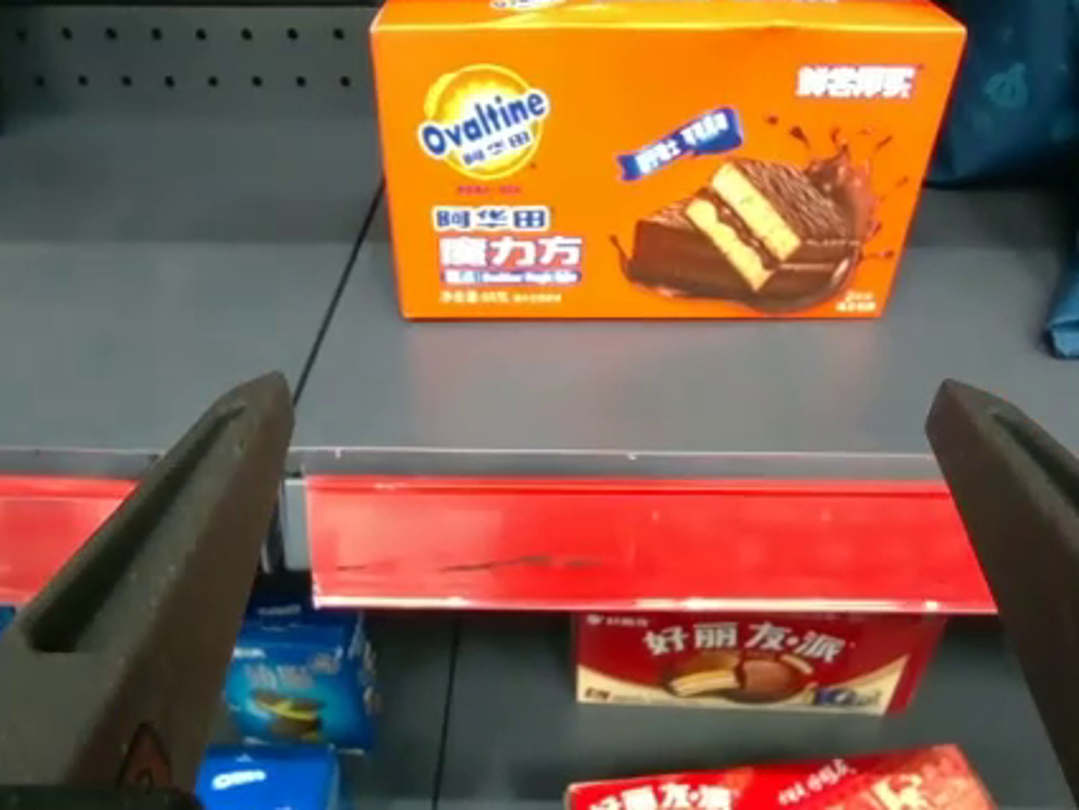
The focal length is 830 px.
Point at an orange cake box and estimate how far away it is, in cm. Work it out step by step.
Position in the image: (658, 148)
Edges: (384, 156), (927, 156)
Span in the image = 927 - 384 = 543 px
Actual span ≈ 17.8 cm
Depth = focal length · actual span / span in the image = 830 · 17.8 / 543 = 27.2 cm
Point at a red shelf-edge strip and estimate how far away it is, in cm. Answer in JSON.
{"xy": [514, 544], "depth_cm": 25.1}
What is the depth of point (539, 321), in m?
0.30
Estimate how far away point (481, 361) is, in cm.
28.6
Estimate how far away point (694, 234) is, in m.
0.29
